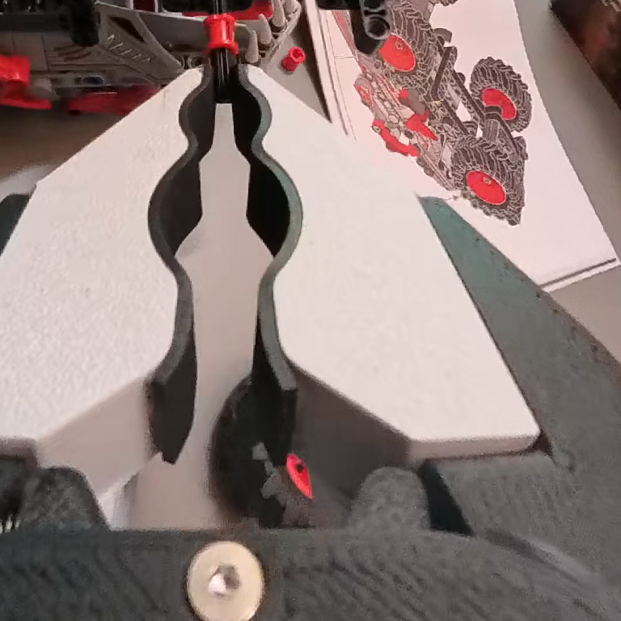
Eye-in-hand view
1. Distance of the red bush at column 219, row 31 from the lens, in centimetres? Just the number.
12.9
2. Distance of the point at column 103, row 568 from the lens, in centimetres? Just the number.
5.6
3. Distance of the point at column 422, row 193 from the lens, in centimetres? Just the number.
27.8
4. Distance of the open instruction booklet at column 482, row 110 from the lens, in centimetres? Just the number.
30.4
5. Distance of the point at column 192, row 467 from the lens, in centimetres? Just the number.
21.6
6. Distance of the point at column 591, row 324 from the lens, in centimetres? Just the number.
31.0
